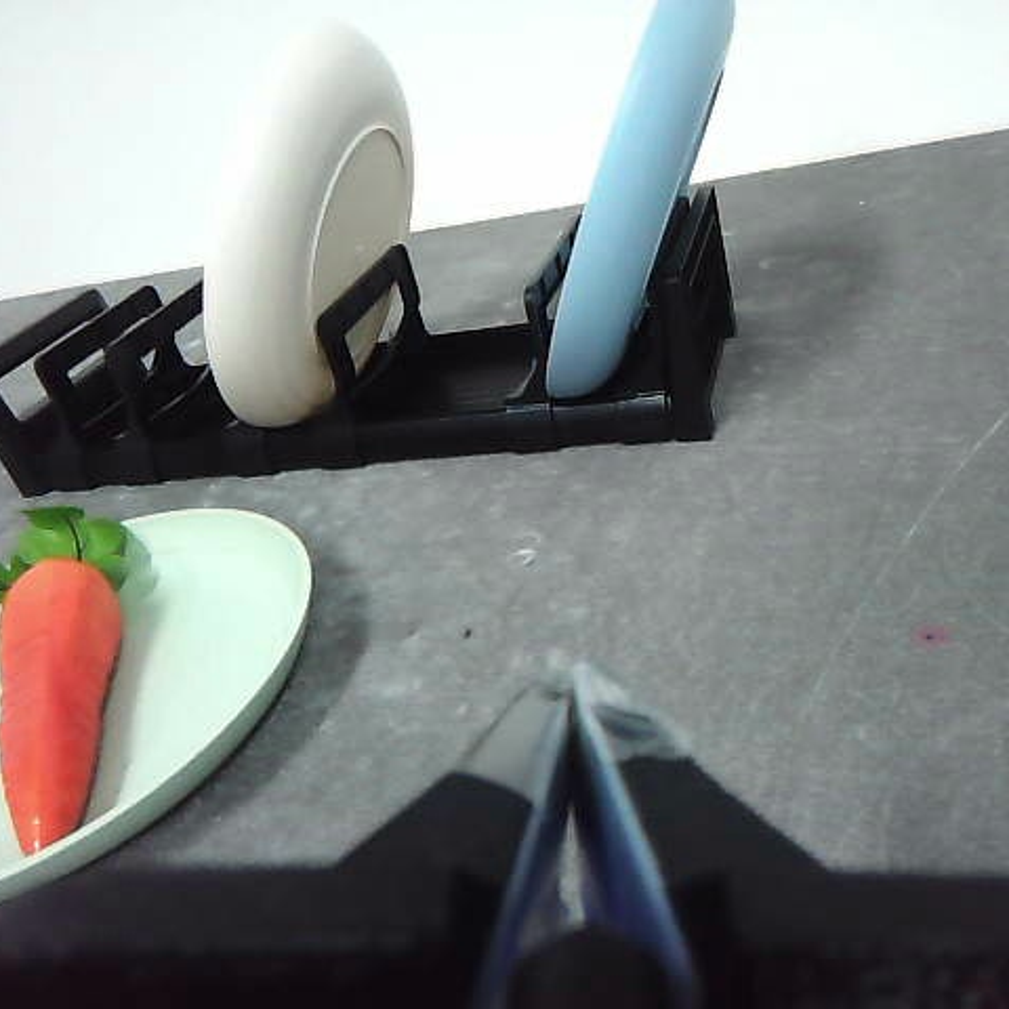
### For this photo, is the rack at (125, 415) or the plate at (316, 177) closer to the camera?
plate

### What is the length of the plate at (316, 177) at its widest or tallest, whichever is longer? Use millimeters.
169

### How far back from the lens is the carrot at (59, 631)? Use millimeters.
349

